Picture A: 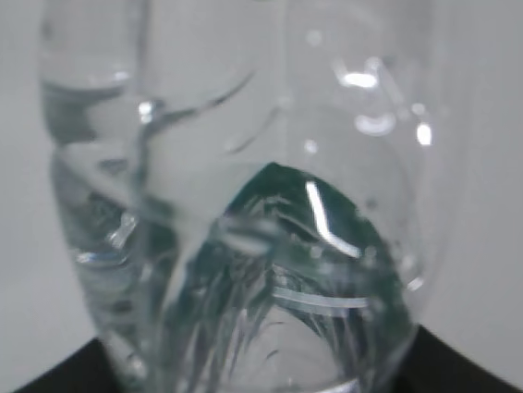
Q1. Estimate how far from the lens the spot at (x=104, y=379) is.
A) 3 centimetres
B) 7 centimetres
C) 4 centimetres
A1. B

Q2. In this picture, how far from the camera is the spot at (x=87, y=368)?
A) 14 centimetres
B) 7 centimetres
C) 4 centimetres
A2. B

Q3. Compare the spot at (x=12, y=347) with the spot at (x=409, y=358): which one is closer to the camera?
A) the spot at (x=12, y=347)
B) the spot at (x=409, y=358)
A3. B

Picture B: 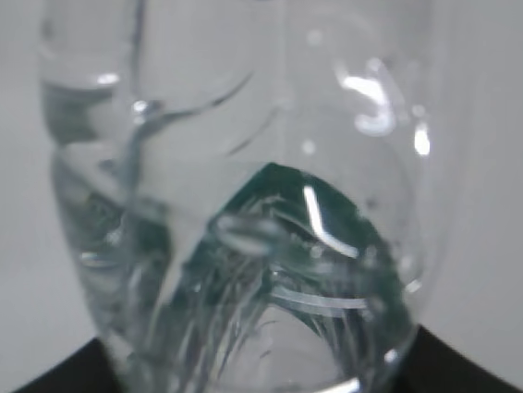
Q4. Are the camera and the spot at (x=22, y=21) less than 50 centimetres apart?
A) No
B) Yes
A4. B

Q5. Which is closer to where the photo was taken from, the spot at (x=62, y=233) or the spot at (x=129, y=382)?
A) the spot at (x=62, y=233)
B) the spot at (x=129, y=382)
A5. B

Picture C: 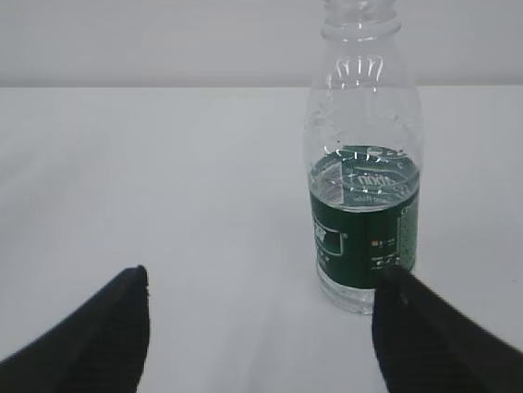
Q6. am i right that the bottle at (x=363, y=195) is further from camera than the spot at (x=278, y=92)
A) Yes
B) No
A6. B

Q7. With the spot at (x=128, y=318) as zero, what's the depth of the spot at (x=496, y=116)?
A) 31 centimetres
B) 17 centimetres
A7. A

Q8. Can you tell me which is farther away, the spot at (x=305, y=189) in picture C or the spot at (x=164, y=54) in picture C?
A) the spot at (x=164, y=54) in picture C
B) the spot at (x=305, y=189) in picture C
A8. A

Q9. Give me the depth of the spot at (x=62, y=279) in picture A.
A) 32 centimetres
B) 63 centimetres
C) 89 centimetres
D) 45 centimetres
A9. A

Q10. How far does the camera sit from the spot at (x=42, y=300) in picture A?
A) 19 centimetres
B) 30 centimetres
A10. B

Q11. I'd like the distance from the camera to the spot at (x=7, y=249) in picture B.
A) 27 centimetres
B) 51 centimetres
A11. A

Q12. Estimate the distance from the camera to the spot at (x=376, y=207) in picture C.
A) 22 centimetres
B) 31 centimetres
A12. A

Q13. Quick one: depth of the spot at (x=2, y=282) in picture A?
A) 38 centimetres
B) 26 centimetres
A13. B

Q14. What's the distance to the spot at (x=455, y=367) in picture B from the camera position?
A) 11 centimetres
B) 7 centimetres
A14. B

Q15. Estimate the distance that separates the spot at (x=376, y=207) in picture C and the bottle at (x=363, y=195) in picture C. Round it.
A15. 1 centimetre.

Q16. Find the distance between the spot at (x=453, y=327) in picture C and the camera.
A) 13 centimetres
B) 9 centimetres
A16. B

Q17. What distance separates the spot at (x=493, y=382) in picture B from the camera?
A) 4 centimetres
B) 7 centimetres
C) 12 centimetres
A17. B

